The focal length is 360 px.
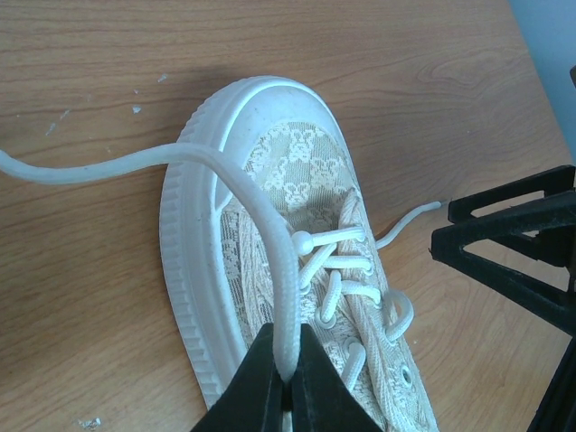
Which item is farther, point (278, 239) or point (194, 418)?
point (194, 418)

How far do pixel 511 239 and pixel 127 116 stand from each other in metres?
0.252

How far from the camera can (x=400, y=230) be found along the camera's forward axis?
263mm

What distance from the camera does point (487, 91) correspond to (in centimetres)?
40.6

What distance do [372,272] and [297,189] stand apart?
53 millimetres

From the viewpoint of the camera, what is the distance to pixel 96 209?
0.499ft

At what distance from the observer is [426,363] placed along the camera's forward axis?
0.809 feet

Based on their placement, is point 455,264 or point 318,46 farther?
point 318,46

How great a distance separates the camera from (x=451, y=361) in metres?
0.263

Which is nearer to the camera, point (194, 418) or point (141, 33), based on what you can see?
point (194, 418)

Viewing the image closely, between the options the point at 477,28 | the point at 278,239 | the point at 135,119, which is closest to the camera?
the point at 278,239

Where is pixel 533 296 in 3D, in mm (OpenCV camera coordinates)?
(112, 37, 161)

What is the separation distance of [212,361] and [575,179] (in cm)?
25.8

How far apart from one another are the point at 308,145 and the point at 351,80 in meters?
0.131

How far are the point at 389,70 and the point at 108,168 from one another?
0.835 ft

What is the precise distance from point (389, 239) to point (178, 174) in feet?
0.511

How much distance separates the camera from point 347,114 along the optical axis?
260 mm

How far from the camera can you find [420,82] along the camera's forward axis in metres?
0.326

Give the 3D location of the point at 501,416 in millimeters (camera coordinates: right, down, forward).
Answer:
(172, 161, 282)

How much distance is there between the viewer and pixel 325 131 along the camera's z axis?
0.169 metres

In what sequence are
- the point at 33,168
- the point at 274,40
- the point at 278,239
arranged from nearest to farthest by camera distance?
the point at 278,239 → the point at 33,168 → the point at 274,40

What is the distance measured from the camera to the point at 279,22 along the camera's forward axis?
0.794 feet

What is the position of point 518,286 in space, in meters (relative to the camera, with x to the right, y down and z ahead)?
(0.108, 0.033, 0.164)
